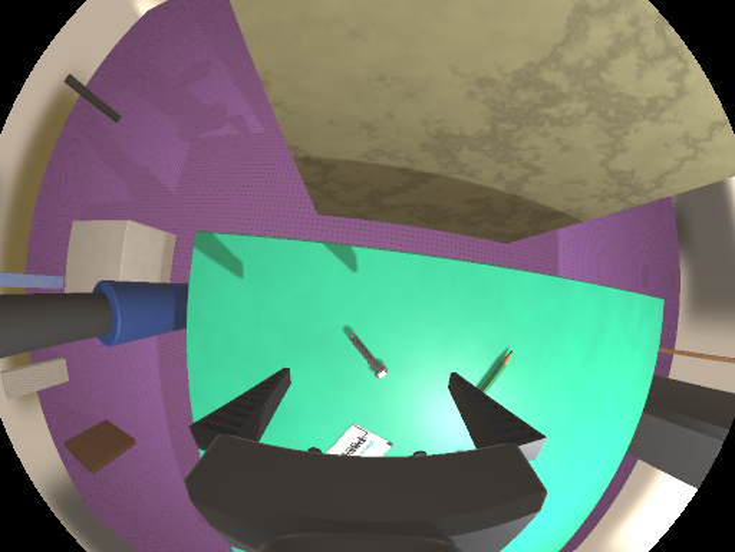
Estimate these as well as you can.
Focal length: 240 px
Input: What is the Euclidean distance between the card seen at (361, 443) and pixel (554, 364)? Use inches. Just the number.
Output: 10.4
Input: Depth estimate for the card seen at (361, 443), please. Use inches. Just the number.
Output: 8.7
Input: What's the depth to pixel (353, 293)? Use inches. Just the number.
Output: 9.0
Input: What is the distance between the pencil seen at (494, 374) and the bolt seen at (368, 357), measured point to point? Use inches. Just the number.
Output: 5.6
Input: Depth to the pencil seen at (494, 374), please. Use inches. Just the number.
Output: 9.0
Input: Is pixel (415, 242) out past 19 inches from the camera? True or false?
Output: True.
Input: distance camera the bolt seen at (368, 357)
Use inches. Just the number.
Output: 8.6
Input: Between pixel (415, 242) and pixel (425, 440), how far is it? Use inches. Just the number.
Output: 37.5
